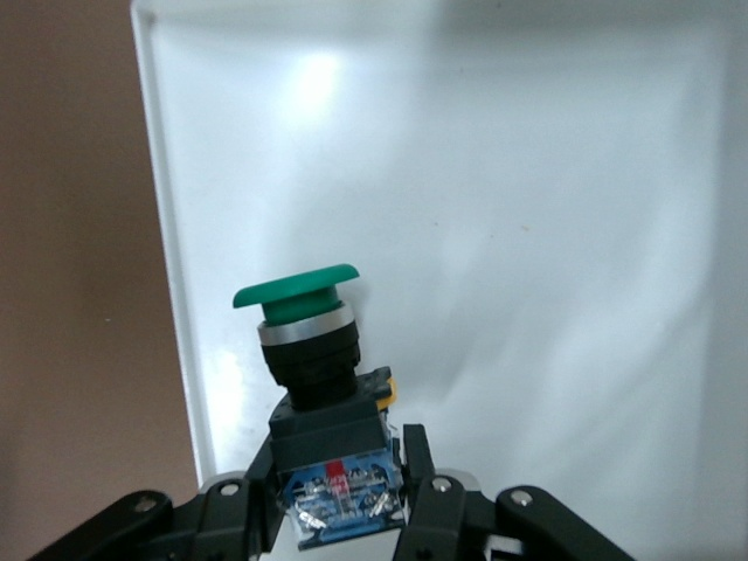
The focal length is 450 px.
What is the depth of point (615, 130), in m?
0.221
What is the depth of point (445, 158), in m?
0.223
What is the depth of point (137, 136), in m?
0.231
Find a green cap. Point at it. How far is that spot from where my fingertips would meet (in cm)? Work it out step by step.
Where the fingertips would meet: pixel (347, 447), depth ≈ 16.4 cm
Green cap: pixel (307, 295), depth ≈ 13.7 cm
Forward = object depth - fingertip depth = 13.7 - 16.4 = -2.7 cm
Right of the fingertips ≈ -1.0 cm
Down from the fingertips ≈ -5.6 cm
Total distance = sqrt(forward^2 + right^2 + down^2) = sqrt((-2.7)^2 + (-1.0)^2 + (-5.6)^2) = 6.3 cm
